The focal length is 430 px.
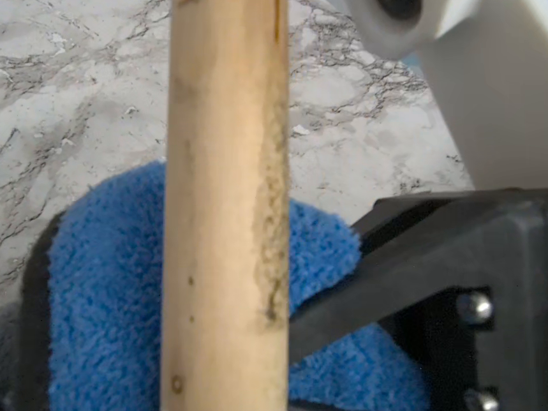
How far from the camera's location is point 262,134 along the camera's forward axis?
0.069m

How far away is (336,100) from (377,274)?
380mm

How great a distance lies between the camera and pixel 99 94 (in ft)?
1.102

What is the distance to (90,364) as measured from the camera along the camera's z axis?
0.076 meters

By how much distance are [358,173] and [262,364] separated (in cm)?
35.3

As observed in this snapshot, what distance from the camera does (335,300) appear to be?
99 mm

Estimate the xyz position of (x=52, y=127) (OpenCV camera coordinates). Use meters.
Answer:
(-0.162, -0.053, 0.298)

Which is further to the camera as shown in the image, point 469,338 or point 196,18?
point 469,338

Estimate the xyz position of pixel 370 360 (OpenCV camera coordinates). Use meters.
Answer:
(0.023, 0.037, 0.109)

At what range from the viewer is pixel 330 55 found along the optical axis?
507 millimetres

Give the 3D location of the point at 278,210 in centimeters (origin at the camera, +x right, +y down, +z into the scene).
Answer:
(0.0, 0.1, 7.0)

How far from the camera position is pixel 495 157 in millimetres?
138

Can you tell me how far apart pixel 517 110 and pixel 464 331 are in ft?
0.184

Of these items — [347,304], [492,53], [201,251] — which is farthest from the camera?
[492,53]

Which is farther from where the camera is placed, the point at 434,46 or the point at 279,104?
the point at 434,46

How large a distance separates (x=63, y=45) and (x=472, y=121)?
0.334 meters

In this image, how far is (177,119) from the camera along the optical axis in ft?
0.225

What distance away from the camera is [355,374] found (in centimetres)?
10.7

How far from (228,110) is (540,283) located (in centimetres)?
7.4

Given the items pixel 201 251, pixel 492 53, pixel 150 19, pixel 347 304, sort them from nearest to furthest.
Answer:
1. pixel 201 251
2. pixel 347 304
3. pixel 492 53
4. pixel 150 19

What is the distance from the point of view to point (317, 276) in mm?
100

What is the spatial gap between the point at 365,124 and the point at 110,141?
256 mm

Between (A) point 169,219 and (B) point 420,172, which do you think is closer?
(A) point 169,219
